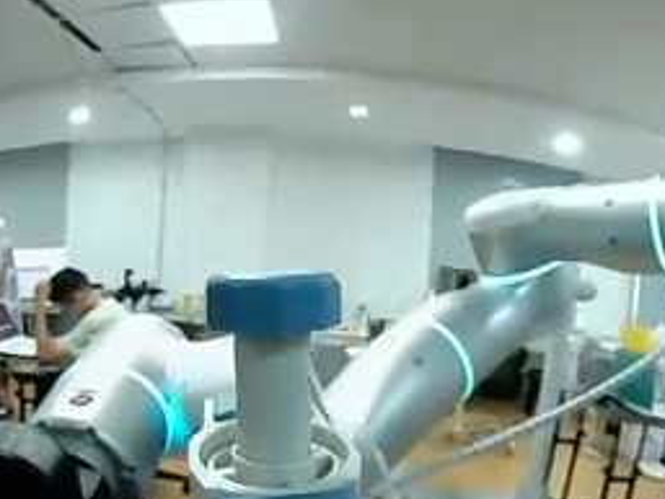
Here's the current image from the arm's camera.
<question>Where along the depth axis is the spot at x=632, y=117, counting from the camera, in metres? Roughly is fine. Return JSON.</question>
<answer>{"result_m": 3.77}</answer>
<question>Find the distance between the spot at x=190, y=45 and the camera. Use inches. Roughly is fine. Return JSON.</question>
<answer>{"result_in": 134}</answer>
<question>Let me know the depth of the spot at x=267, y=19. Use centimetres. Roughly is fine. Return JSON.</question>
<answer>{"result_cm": 296}</answer>
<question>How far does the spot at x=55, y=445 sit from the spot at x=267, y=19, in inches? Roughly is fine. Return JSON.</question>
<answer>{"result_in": 122}</answer>
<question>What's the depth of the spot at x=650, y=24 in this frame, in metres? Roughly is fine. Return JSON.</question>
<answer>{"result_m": 2.38}</answer>
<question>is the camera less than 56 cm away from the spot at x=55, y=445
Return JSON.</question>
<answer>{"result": true}</answer>
